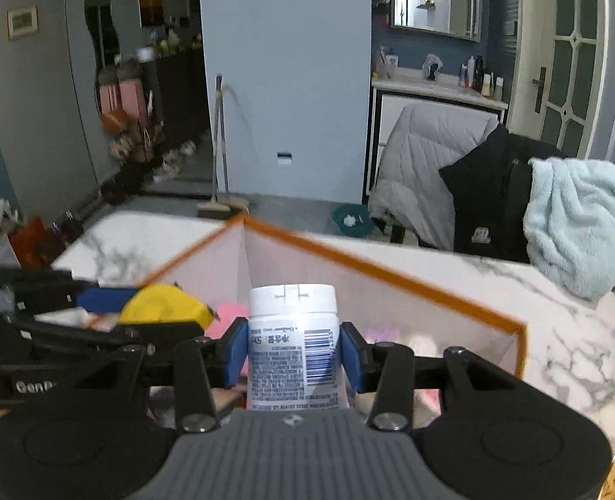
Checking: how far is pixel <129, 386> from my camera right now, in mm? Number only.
64
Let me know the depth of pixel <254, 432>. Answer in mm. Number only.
53
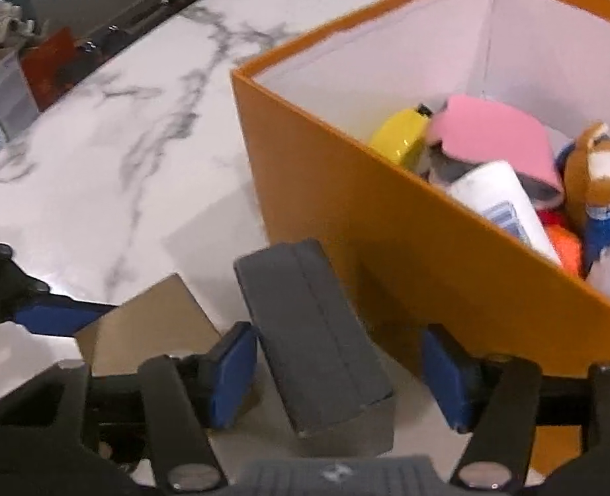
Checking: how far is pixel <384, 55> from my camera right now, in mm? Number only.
247
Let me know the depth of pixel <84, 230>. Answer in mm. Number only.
311
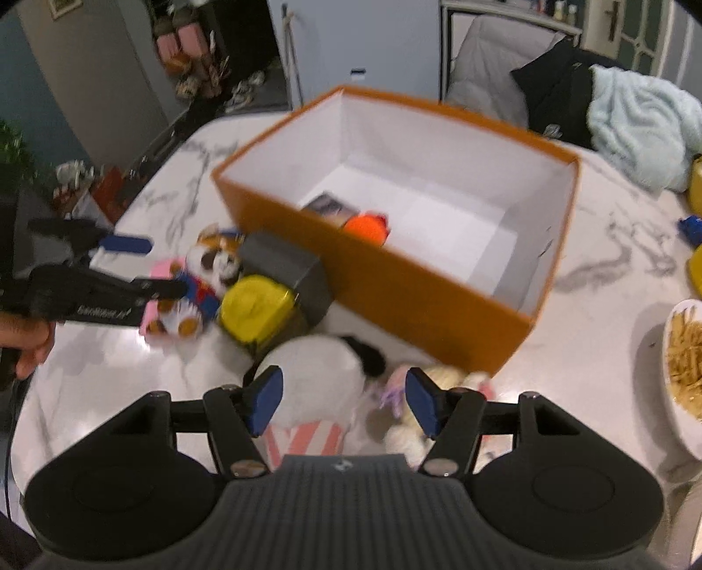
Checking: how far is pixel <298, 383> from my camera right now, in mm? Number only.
211
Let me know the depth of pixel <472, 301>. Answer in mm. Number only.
181
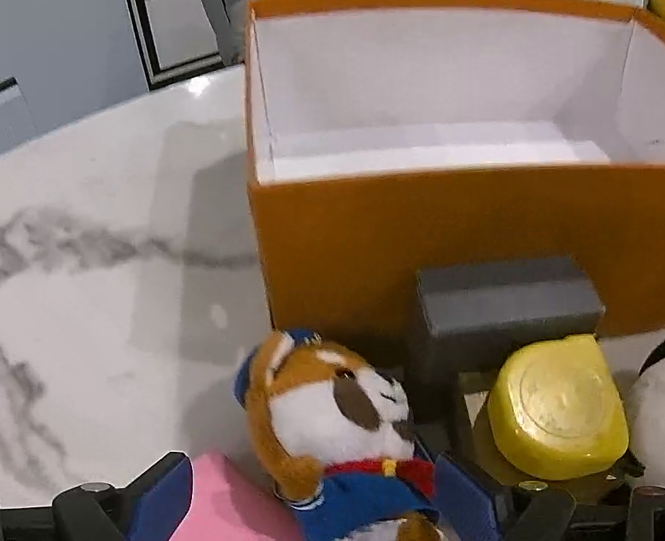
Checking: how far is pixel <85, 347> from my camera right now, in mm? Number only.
283
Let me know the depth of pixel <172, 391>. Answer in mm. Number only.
263
